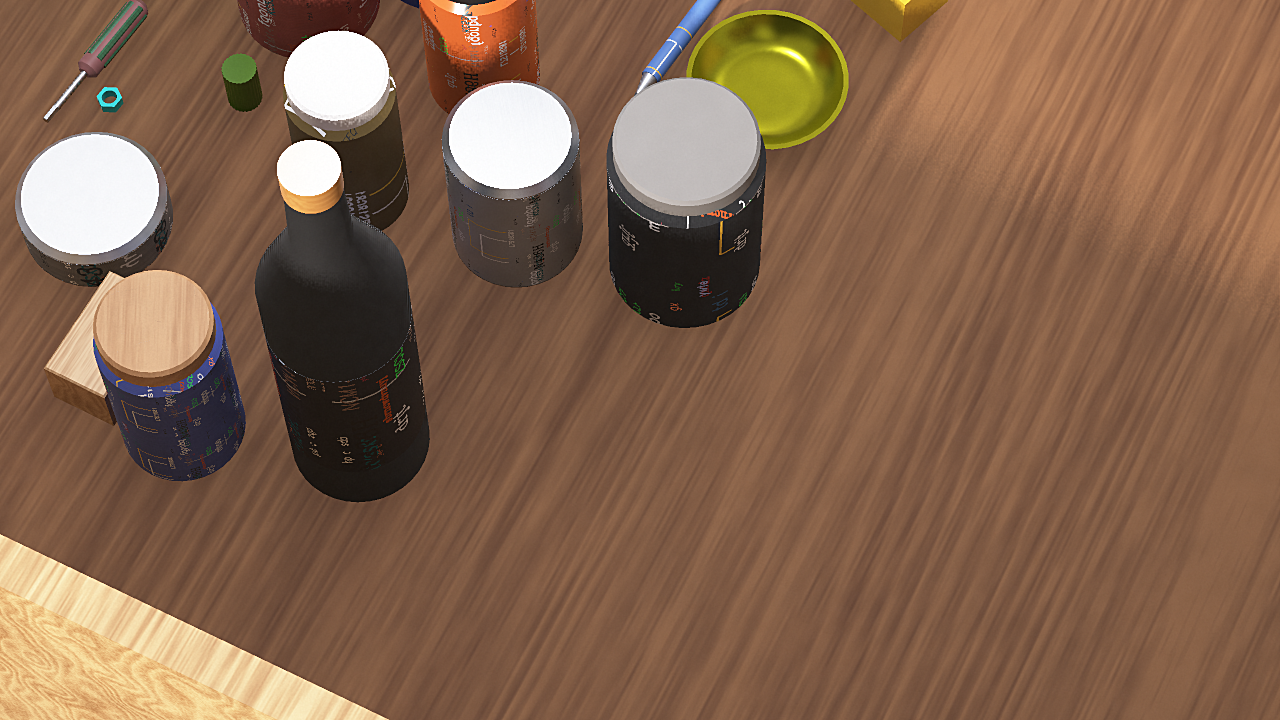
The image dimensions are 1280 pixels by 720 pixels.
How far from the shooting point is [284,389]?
168.3cm

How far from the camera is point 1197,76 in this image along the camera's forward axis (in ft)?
6.221

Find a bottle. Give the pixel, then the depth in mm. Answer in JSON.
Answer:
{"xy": [341, 337], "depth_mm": 1607}

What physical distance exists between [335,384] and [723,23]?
0.380m

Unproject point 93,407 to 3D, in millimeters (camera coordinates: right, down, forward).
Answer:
(-300, 26, 1789)

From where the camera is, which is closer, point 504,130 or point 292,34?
point 504,130

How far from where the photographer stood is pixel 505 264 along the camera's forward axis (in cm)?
180.8

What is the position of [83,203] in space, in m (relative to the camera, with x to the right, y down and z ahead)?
(-0.311, -0.087, 1.822)

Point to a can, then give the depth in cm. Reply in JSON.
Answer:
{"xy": [94, 208], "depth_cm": 182.0}

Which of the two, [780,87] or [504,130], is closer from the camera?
[504,130]

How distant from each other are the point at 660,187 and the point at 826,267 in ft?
0.566

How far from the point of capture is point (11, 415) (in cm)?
180.3

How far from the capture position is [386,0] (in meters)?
1.921

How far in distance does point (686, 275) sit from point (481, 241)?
0.118 metres

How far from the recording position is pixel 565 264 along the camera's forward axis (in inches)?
72.17

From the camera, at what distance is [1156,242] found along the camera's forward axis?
1848 mm

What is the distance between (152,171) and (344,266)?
28.7 cm

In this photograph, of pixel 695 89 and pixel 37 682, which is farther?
pixel 695 89

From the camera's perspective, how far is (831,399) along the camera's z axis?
180.5 cm
